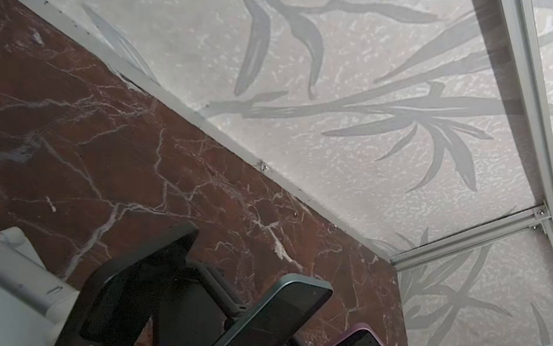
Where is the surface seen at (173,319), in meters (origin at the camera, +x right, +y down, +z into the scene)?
(-0.088, 0.127, 0.387)

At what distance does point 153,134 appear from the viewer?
0.465 meters

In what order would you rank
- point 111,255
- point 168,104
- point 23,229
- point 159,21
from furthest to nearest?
1. point 168,104
2. point 159,21
3. point 111,255
4. point 23,229

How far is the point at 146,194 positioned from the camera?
427 mm

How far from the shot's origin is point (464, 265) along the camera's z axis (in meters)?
0.839

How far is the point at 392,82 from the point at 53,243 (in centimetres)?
40.1

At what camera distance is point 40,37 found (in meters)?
0.409

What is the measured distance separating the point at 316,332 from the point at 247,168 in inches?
9.41

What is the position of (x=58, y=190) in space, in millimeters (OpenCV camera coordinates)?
(-164, 15, 365)

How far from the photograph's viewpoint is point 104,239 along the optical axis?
1.234 feet

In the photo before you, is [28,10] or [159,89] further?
[159,89]

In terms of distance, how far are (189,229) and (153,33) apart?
29.9cm

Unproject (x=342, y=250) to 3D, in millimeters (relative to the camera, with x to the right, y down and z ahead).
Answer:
(124, 132, 707)

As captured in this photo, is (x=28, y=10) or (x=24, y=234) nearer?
(x=24, y=234)

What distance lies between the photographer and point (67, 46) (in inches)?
16.80

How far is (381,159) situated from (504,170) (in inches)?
9.99

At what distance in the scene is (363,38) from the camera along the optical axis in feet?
1.543

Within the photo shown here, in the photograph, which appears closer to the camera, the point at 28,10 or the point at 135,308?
the point at 135,308

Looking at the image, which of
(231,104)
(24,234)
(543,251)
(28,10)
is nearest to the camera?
(24,234)

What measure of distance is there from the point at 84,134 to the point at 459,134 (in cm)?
49.8

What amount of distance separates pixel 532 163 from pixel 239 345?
2.040ft

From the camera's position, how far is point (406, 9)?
438 millimetres

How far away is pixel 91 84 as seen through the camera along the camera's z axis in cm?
43.1
